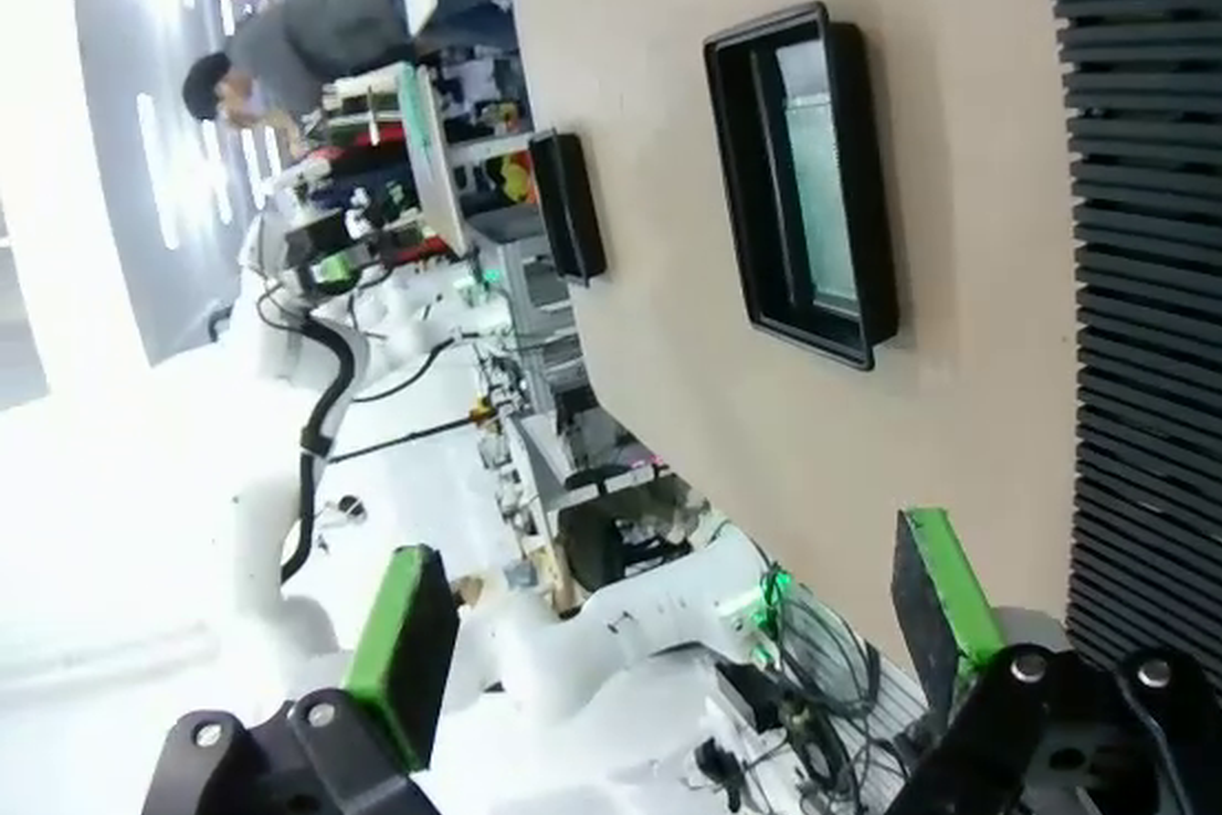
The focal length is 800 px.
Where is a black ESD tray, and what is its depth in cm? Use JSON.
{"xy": [787, 73], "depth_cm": 45.4}
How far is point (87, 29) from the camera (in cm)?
301.2
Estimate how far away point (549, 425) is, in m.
3.008
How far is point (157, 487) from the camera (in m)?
3.615
